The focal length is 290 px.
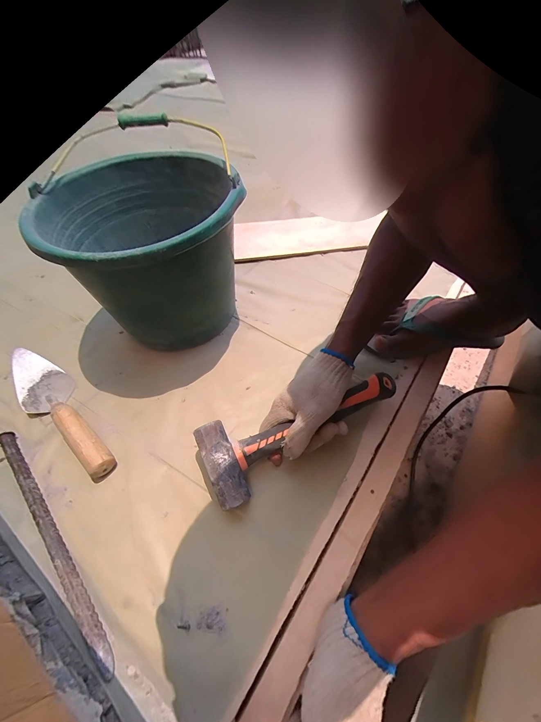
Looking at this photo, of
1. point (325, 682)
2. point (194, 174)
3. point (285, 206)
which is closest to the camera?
point (325, 682)

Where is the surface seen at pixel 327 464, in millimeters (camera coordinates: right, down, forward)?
(78, 141, 388)

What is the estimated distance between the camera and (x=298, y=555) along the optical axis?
33.1 cm

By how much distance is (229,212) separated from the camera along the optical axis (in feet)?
1.207

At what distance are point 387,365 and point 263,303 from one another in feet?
0.873

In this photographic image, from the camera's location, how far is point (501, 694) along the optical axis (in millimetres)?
267

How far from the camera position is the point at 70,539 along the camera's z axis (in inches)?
13.41

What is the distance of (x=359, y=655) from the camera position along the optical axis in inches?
9.50

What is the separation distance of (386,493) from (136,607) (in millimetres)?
312

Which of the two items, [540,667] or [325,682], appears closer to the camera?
[325,682]

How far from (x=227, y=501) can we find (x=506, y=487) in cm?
28.5

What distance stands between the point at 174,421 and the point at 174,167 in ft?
1.423

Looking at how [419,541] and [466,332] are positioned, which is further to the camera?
[419,541]

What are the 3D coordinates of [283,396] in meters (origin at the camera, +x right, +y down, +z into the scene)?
(0.017, 0.047, 0.376)

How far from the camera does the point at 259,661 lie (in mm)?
278

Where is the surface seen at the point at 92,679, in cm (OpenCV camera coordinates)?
(-16.8, 30.1, 27.0)

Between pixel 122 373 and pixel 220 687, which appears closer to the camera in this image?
pixel 220 687

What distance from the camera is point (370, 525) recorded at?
35.3 centimetres

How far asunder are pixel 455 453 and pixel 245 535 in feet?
1.706

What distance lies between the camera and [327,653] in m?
0.249

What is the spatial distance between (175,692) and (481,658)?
0.297m

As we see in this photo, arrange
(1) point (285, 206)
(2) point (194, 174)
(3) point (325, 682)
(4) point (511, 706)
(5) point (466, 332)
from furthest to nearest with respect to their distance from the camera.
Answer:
(1) point (285, 206), (2) point (194, 174), (5) point (466, 332), (4) point (511, 706), (3) point (325, 682)

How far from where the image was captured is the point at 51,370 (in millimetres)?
456
